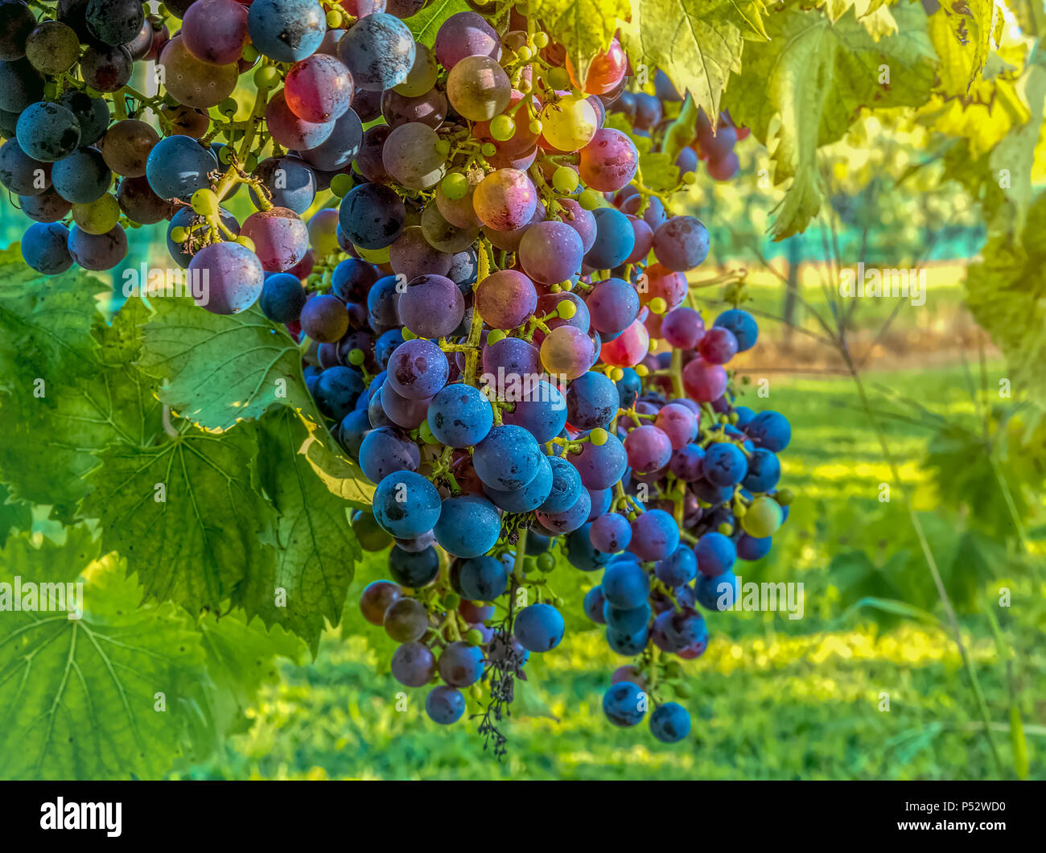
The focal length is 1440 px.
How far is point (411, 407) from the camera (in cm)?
29.4
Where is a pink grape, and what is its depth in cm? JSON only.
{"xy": [227, 278], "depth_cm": 28.1}
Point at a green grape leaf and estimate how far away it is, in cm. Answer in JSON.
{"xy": [300, 538], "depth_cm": 36.2}
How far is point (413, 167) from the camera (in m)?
0.28
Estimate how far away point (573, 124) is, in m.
0.28
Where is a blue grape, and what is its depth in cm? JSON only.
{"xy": [377, 51], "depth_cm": 26.9}
